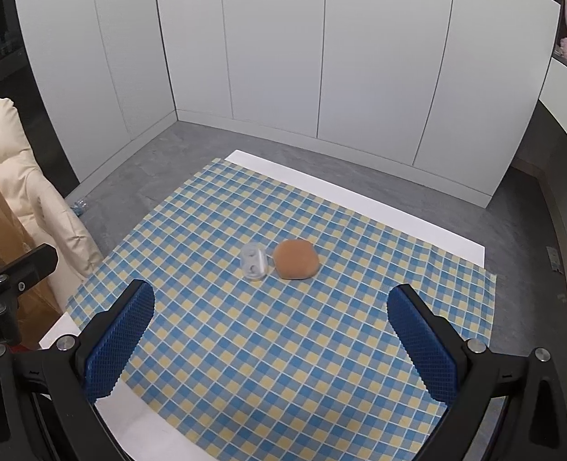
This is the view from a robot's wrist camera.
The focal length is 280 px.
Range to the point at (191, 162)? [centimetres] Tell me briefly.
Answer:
Roughly 129.3cm.
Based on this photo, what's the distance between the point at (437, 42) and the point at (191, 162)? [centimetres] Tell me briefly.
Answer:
Approximately 121.4cm.
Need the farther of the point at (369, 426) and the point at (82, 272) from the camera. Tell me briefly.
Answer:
Farther: the point at (82, 272)
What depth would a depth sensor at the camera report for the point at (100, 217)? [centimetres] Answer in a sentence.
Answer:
It's about 106.5cm away.
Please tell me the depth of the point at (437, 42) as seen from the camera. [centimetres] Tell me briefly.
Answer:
About 72.5cm from the camera.
